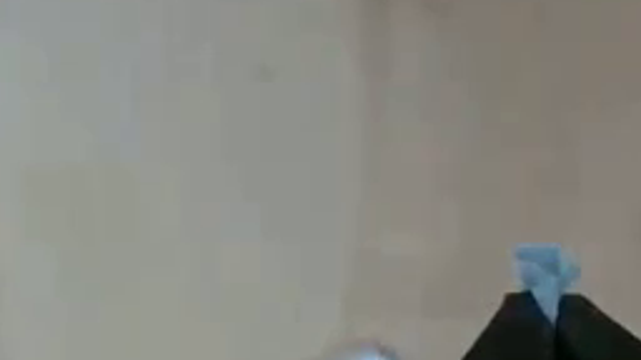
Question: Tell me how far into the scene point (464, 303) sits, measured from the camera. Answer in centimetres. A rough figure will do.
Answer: Maybe 20 centimetres.

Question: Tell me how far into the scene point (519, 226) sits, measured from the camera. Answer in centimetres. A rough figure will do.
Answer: Maybe 19 centimetres.

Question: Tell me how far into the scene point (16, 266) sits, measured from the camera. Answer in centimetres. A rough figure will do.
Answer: Maybe 22 centimetres.

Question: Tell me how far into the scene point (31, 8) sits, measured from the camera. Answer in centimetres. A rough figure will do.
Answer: Maybe 18 centimetres.

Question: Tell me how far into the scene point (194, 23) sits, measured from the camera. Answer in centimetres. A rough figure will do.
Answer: Maybe 18 centimetres.

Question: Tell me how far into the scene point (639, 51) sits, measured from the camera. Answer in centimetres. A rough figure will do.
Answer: Maybe 16 centimetres.

